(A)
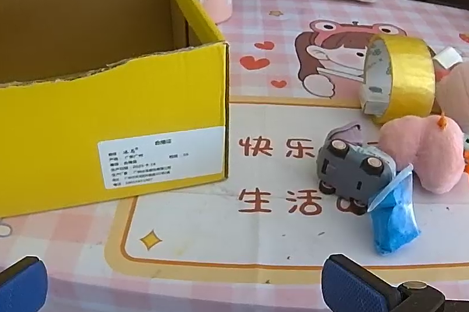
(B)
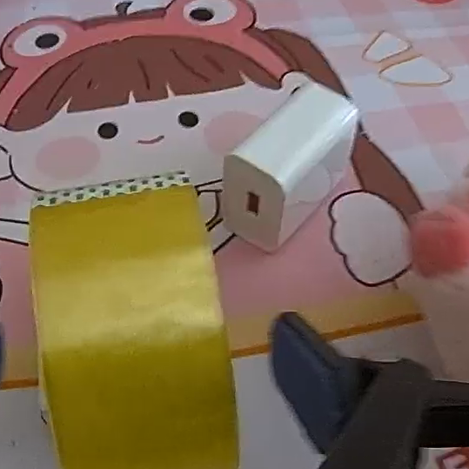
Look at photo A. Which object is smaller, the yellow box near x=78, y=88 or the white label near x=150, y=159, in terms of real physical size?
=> the white label
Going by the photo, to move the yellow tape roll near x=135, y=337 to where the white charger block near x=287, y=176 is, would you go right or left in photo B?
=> right
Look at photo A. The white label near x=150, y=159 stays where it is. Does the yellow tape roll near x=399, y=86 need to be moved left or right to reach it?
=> left
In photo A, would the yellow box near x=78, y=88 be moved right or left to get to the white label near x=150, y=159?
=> right
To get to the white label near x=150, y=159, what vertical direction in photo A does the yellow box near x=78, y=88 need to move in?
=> down
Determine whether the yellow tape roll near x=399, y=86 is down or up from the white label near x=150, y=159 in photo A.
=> up
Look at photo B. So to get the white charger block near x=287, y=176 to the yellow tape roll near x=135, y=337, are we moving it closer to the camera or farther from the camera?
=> closer
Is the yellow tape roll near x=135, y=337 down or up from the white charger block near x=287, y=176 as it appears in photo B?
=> down
